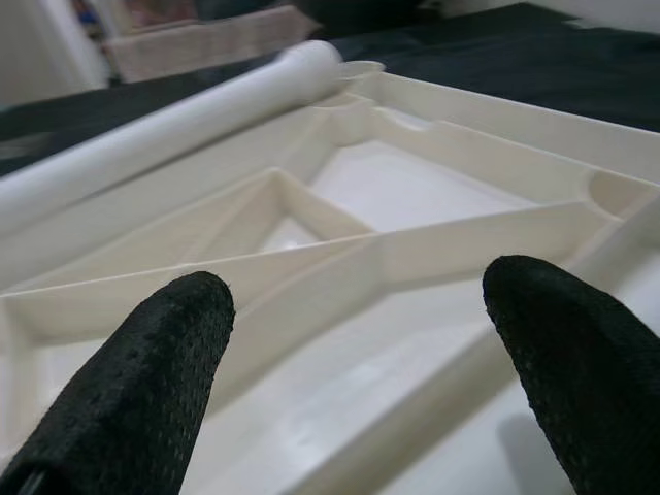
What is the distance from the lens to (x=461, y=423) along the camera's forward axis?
5.40 inches

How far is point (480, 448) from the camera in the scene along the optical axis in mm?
130

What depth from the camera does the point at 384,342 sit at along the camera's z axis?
0.591ft

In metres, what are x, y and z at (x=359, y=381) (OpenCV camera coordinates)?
(0.010, 0.051, 0.166)

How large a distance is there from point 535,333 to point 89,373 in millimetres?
77

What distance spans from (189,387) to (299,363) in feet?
0.361

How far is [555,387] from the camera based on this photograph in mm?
75

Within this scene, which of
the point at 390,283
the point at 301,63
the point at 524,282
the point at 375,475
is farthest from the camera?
the point at 301,63

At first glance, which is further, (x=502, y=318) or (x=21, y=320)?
(x=21, y=320)

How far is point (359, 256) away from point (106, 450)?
6.06 inches

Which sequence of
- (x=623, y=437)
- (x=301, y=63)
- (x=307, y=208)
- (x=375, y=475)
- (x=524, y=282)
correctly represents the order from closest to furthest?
(x=623, y=437) → (x=524, y=282) → (x=375, y=475) → (x=307, y=208) → (x=301, y=63)

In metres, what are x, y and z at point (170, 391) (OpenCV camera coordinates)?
(-0.026, 0.022, 0.067)

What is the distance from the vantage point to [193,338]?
0.077 metres

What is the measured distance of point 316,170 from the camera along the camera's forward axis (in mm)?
318

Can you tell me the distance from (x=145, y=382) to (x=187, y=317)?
0.056ft

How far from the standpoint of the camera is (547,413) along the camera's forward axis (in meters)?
0.078

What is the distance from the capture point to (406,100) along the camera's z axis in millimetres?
354

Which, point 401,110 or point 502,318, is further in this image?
point 401,110

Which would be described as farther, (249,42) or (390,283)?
(249,42)

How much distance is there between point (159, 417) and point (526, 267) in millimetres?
75

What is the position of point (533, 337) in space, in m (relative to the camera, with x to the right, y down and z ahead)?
(0.039, 0.017, 0.081)

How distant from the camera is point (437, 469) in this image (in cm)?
12.8

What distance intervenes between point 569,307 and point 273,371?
13.3 centimetres
